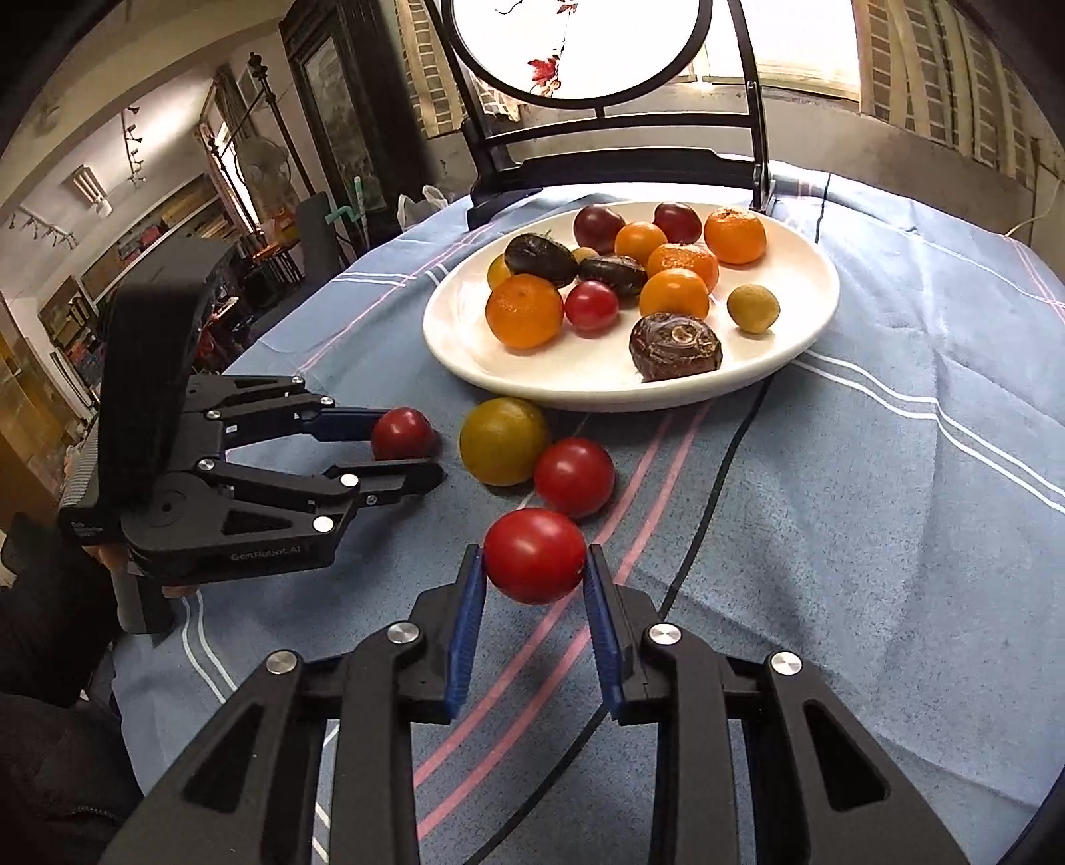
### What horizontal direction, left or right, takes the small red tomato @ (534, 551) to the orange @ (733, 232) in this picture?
right

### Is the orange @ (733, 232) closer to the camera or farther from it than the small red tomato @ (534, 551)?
farther

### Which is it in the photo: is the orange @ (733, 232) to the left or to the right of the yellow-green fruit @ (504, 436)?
right

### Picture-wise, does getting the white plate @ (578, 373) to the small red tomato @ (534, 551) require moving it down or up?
down

